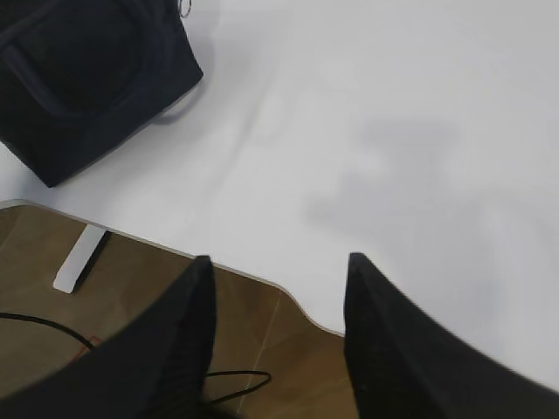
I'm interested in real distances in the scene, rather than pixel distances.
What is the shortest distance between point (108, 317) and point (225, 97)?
902 millimetres

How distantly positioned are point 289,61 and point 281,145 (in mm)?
132

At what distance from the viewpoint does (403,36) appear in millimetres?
575

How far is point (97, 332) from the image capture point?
3.890 ft

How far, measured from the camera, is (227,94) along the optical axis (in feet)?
1.806

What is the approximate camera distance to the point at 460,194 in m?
0.465

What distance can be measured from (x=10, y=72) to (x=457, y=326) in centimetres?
45.1

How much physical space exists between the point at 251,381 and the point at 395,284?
2.703 feet

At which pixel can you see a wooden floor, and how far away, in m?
(288, 367), 1.135 m

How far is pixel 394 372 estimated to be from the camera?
79 millimetres

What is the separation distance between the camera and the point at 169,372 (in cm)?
7.5

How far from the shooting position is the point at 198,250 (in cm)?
45.5

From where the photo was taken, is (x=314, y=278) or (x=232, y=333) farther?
(x=232, y=333)

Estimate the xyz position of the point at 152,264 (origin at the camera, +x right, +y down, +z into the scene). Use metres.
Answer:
(-0.379, 0.209, 1.263)

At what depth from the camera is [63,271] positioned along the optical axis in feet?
4.092

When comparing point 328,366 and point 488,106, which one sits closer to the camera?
point 488,106

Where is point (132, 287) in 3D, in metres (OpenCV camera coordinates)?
(-0.428, 0.270, 1.237)

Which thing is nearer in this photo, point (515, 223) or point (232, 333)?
point (515, 223)
